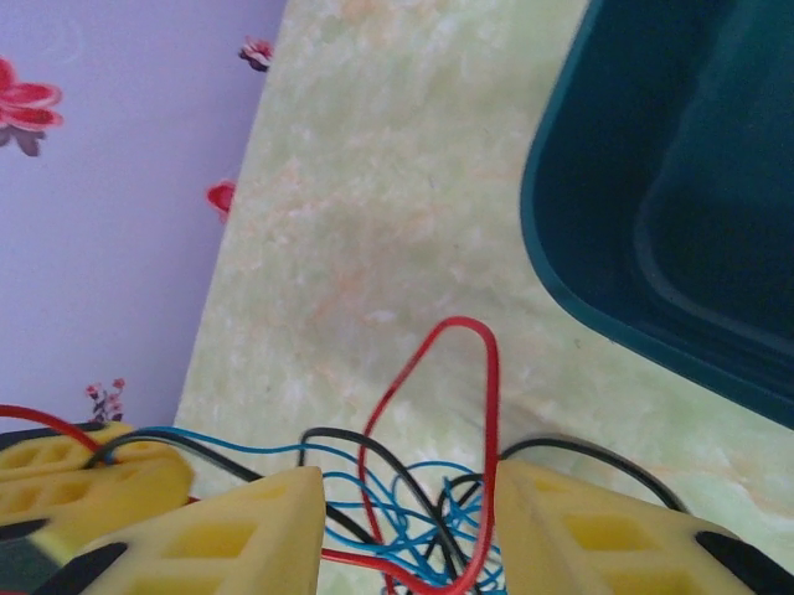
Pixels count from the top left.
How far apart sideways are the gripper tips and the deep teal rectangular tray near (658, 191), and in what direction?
Right: 97 mm.
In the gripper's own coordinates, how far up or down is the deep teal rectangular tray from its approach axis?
Up: 32 mm.
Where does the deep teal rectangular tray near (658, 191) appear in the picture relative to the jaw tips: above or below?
Above.
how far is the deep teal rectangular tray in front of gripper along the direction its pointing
114 mm.
